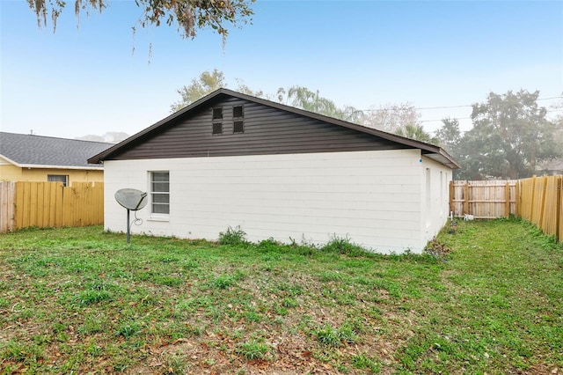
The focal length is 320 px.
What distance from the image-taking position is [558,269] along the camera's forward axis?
6180 millimetres

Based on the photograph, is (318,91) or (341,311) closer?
(341,311)

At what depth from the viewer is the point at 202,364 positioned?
112 inches

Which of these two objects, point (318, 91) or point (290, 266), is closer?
point (290, 266)

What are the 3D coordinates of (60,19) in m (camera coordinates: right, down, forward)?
(-3.50, -2.65, 5.10)

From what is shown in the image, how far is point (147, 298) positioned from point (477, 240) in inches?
374

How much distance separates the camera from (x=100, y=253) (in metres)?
6.29

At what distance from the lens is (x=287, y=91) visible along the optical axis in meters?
29.8

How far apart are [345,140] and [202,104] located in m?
4.41

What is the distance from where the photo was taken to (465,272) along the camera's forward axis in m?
6.27

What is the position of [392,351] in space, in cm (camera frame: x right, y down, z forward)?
(115, 170, 334)

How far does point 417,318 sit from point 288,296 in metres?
1.71

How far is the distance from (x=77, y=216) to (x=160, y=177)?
15.7 feet

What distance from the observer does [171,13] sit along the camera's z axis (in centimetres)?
510

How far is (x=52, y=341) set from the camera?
2.99 m

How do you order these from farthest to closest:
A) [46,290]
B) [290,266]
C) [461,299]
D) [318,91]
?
1. [318,91]
2. [290,266]
3. [461,299]
4. [46,290]

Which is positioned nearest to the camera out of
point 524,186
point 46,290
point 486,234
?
point 46,290

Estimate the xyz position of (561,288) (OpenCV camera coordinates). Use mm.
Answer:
(4526, 1627, 5211)

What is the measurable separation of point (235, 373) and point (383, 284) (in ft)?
10.6

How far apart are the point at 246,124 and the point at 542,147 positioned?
29.2m

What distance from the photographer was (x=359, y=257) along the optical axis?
7484 mm

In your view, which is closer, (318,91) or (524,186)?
(524,186)

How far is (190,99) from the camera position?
3391 cm
